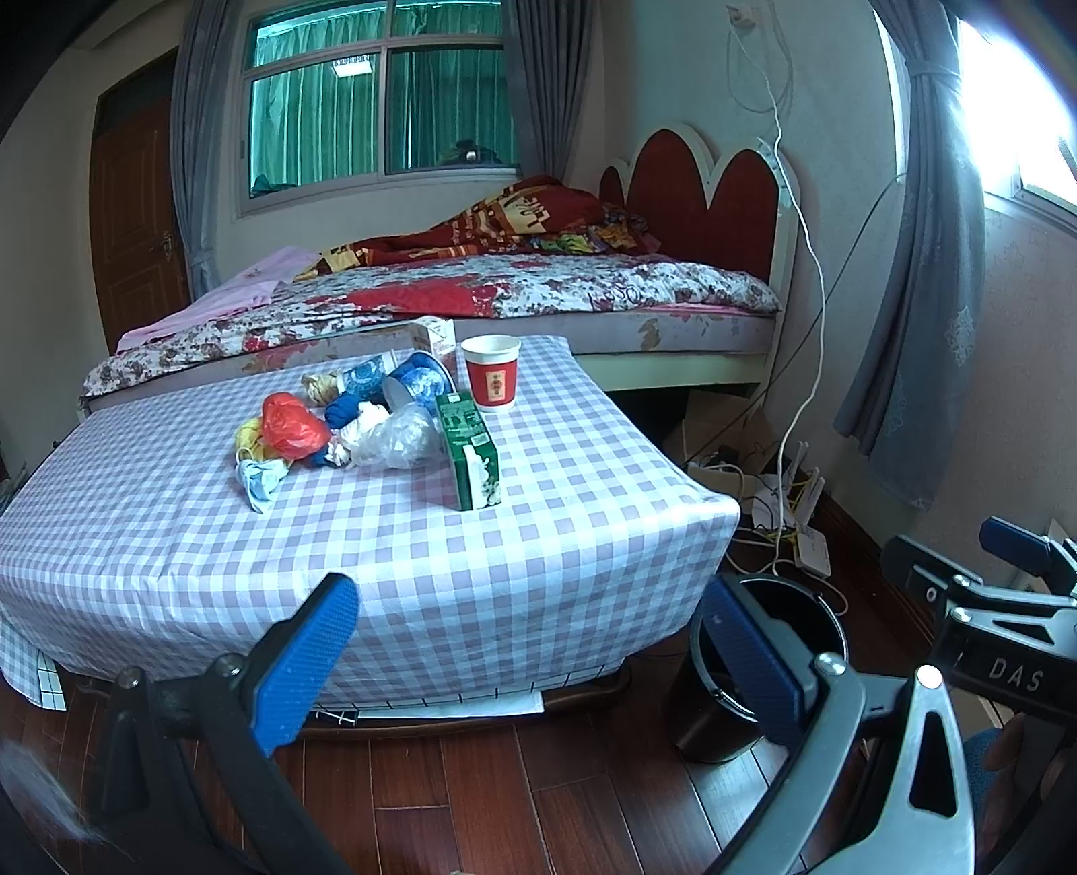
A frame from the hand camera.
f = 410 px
* **object width the green carton (cm):** 4
* **3D dist the red paper cup at [491, 357] to the red bag at [293, 429] (cm):** 23
* **grip width for the red paper cup (cm):** 6
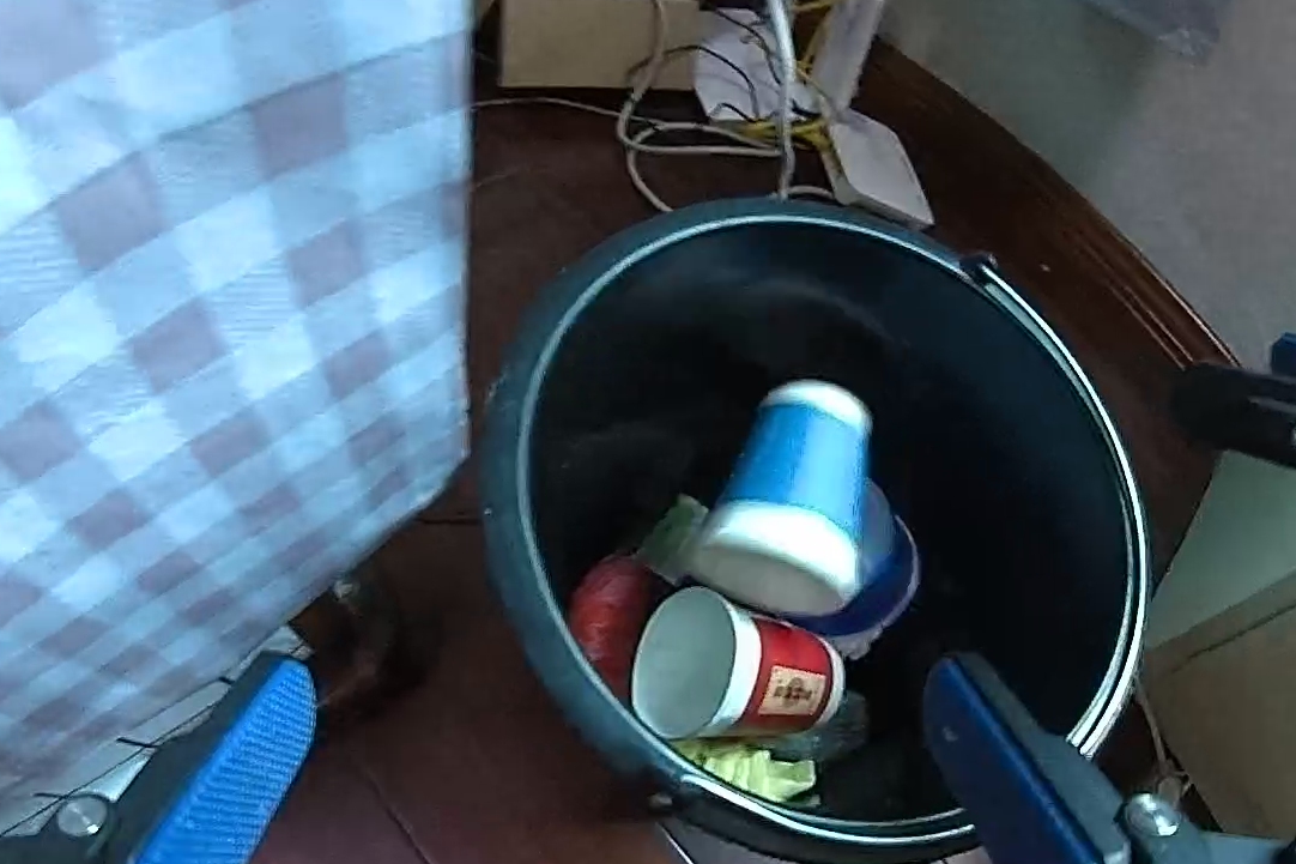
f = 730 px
* **object width the blue-and-white paper cup at [776, 544] (cm):** 6
* **3D dist the red-and-white cup at [716, 669] to the blue-and-white paper cup at [776, 544] (cm):** 6
